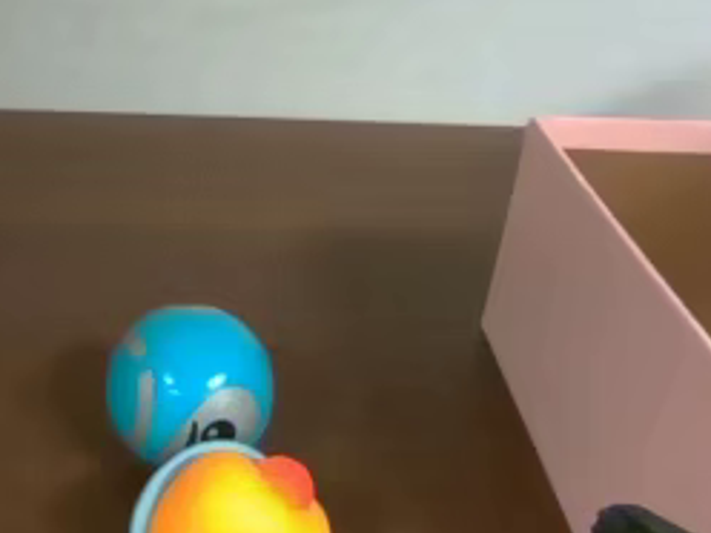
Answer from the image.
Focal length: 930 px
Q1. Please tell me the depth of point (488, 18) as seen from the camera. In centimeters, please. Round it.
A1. 62 cm

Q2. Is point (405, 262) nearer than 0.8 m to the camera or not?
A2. Yes

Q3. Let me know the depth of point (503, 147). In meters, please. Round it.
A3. 0.63 m

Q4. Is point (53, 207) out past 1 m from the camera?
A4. No

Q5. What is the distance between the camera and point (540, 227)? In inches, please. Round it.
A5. 15 in

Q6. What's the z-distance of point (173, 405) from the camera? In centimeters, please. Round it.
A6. 31 cm

